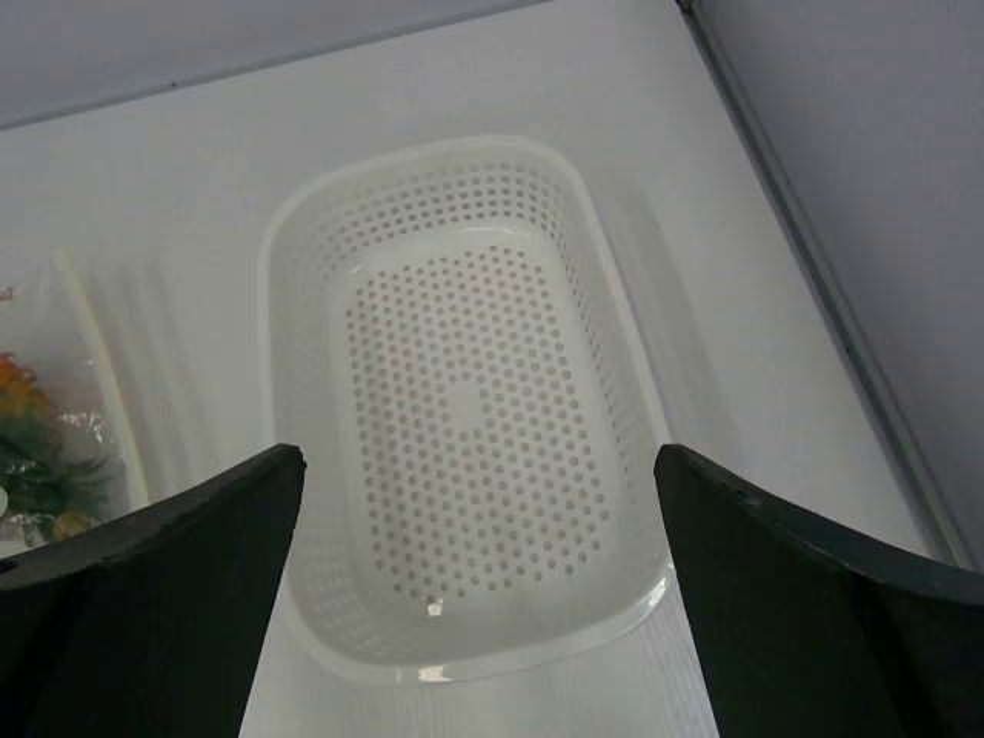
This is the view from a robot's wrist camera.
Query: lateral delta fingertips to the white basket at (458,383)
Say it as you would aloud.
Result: Left by two centimetres
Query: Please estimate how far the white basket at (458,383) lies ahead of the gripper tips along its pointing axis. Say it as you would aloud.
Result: Twenty-one centimetres
